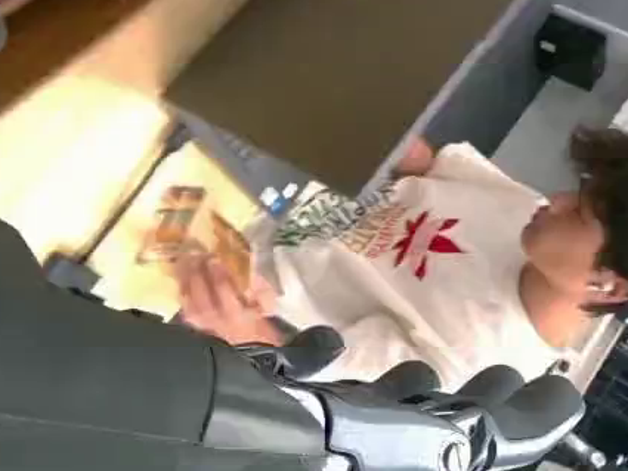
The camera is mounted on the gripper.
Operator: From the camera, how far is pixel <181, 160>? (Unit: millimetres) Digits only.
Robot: 601
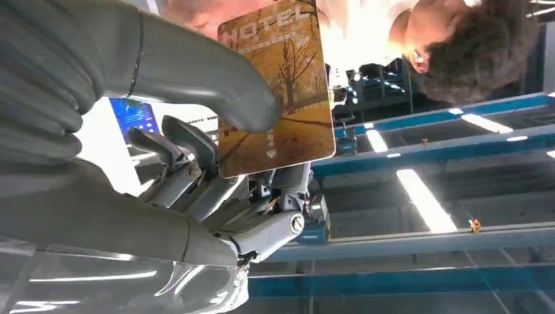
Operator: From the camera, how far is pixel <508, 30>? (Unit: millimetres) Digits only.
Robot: 566
